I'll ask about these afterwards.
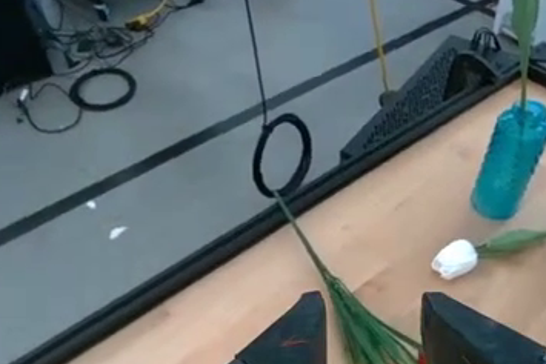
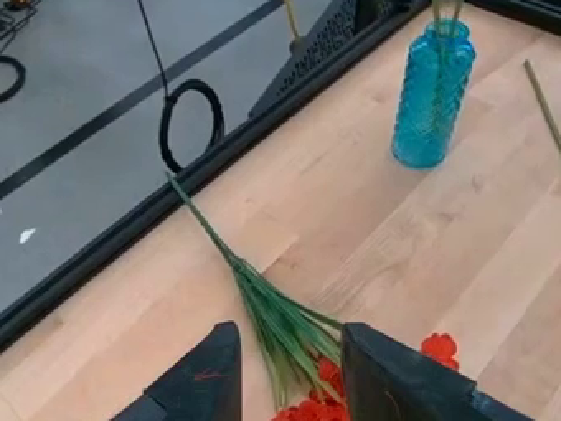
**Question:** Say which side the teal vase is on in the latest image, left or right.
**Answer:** right

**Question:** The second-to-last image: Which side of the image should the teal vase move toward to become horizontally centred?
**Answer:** left

